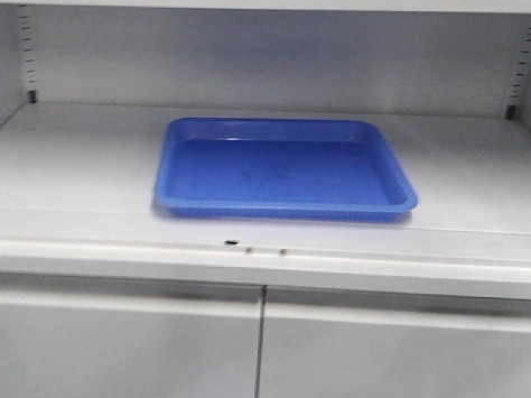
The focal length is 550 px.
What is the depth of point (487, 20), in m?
0.922
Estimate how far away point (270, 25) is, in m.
0.959
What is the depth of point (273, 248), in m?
0.644
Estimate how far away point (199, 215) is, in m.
0.699
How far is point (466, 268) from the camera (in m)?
0.621
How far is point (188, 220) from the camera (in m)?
0.695
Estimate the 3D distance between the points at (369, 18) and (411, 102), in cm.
17.5
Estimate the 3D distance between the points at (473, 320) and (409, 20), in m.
0.522
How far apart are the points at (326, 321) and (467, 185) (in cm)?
29.6
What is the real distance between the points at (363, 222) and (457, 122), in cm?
40.2
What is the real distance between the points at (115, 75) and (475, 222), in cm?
64.6
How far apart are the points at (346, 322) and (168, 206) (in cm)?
26.1
